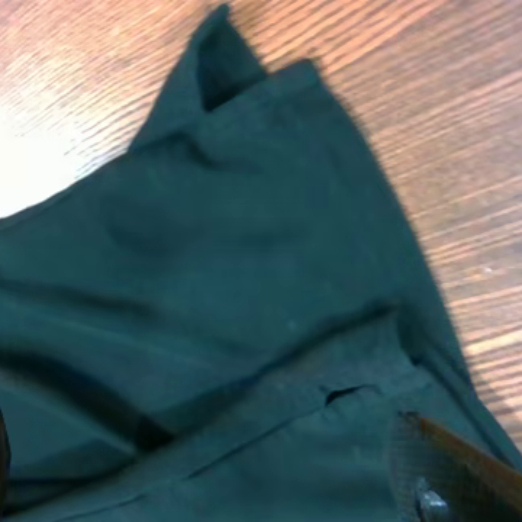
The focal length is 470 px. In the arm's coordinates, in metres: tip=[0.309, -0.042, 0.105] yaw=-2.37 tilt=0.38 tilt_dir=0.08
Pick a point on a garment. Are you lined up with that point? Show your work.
Garment: pixel (190, 319)
Going straight down, the gripper lands at: (287, 291)
Error right in the image ≈ -0.045 m
Error up in the image ≈ -0.018 m
Image right, in the arm's axes = (cos(yaw), sin(yaw)) = (cos(-2.37), sin(-2.37)) = (-0.717, -0.697)
Image up, in the arm's axes = (-sin(yaw), cos(yaw)) = (0.697, -0.717)
Move = error right × image right + error up × image up = -0.045 × (-0.717, -0.697) + (-0.018) × (0.697, -0.717) = (0.020, 0.044) m
Target = tip + move = (0.309, -0.042) + (0.020, 0.044) = (0.329, 0.002) m
Distance to move = √(0.020² + 0.044²) = 0.048 m
Lined up (within 0.02 m)? 0.048 ≥ 0.02, so no
